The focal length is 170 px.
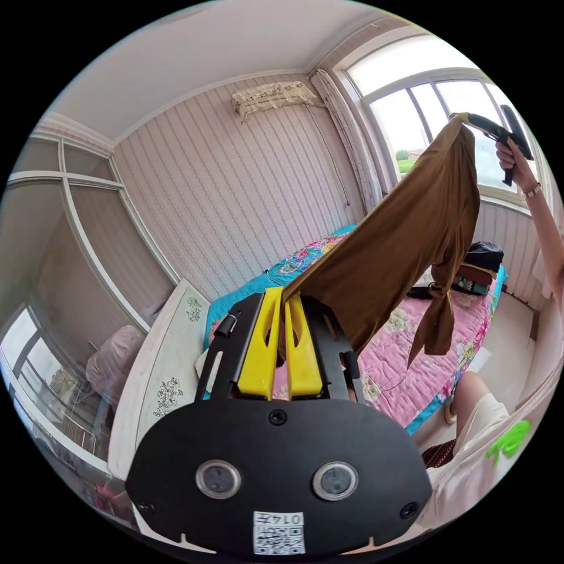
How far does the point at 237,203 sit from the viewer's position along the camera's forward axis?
1636mm

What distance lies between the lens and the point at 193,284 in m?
1.823

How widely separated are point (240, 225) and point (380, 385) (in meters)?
1.853

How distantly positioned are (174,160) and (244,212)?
1024mm

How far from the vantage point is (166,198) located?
1.350m

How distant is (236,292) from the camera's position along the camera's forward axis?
1.897 metres

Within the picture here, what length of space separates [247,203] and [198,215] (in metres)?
0.553

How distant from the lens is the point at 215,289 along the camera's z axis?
6.367ft

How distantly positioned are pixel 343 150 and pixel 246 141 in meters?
1.269

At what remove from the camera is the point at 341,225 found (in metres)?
2.124

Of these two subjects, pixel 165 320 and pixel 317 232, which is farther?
pixel 317 232

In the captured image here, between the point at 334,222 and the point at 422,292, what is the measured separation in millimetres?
1606

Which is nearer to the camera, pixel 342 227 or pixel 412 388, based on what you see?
pixel 412 388

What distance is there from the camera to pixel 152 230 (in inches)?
55.81

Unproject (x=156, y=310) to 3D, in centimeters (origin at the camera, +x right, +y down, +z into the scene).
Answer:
(-135.7, 25.3, 143.1)

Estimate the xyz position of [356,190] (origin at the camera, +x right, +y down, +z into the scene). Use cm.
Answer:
(102.4, -136.4, 197.1)

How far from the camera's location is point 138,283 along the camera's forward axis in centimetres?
140.0

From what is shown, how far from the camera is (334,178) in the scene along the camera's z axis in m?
1.825

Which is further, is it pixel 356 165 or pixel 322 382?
pixel 356 165

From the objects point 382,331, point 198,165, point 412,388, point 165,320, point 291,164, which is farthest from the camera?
point 291,164

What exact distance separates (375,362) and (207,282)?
6.134 feet

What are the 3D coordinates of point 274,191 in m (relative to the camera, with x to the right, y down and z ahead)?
(-0.119, -1.084, 1.698)

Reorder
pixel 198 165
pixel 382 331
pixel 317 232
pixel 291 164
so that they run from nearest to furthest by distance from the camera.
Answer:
1. pixel 382 331
2. pixel 198 165
3. pixel 291 164
4. pixel 317 232
